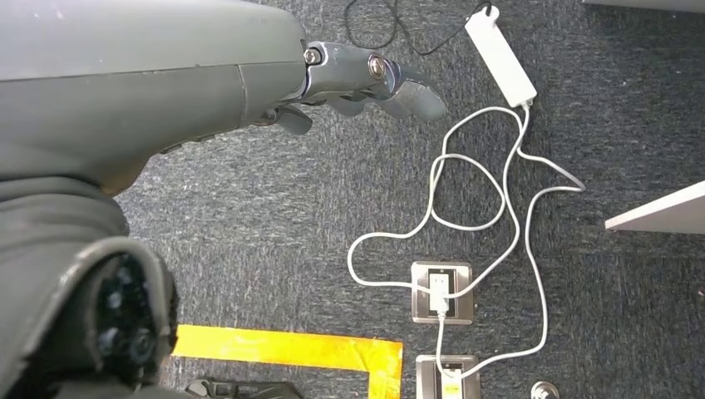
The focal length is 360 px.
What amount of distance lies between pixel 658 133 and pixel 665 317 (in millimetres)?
395

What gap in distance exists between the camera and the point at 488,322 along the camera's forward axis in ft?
2.39

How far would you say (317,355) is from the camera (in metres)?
0.74

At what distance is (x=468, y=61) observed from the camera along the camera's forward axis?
2.779 feet

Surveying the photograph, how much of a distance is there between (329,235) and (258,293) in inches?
7.69

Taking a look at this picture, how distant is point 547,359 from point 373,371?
0.35 meters

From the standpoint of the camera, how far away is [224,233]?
0.79 metres

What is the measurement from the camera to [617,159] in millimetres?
784

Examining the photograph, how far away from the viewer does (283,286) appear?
2.514 ft

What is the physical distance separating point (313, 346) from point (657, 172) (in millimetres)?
832

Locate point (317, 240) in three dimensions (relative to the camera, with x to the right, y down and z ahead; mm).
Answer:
(-76, 95, 779)

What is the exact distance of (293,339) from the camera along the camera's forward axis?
0.75 meters

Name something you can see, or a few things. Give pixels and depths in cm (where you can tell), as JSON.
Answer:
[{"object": "white cable", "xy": [465, 209]}, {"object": "floor socket", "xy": [445, 288], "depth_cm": 74.1}]

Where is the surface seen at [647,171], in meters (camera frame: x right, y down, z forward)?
(0.644, -0.055, 0.777)

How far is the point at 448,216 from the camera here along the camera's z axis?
2.553ft
